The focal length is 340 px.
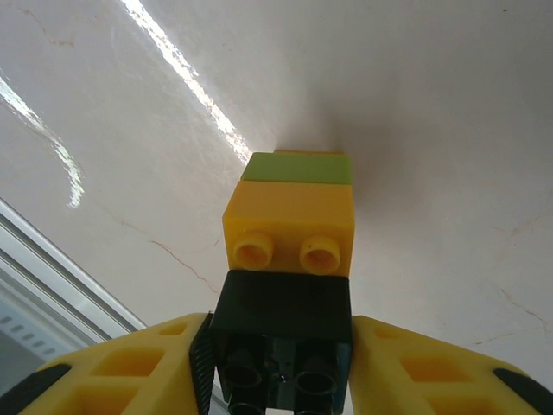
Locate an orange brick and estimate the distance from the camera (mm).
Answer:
[290, 220], 84 mm

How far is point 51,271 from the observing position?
23.0 cm

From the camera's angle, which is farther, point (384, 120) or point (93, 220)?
point (93, 220)

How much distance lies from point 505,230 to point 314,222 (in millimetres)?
122

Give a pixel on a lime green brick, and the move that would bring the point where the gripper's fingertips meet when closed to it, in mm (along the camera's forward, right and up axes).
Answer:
(298, 168), offset (16, 6, 46)

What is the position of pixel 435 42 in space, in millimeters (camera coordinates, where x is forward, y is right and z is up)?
(120, 58, 59)

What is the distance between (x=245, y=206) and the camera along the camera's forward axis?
8.9 cm

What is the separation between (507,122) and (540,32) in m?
0.031

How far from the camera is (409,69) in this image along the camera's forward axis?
0.127 meters

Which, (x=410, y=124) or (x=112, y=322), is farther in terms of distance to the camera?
(x=112, y=322)

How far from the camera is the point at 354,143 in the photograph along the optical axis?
0.477 ft

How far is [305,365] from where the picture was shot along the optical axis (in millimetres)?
74

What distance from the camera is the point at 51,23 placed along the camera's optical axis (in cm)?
13.9

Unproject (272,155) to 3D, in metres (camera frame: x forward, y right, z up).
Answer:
(0.119, -0.001, 0.018)

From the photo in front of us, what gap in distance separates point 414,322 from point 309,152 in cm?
12.3

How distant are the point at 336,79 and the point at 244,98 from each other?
0.126 feet

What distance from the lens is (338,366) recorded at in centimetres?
7.8

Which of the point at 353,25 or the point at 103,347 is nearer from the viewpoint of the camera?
the point at 103,347

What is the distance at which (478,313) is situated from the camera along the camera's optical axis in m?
0.187

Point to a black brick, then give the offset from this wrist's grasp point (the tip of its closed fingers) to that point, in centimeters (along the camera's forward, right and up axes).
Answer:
[282,304], offset (-1.2, 0.0, 1.0)
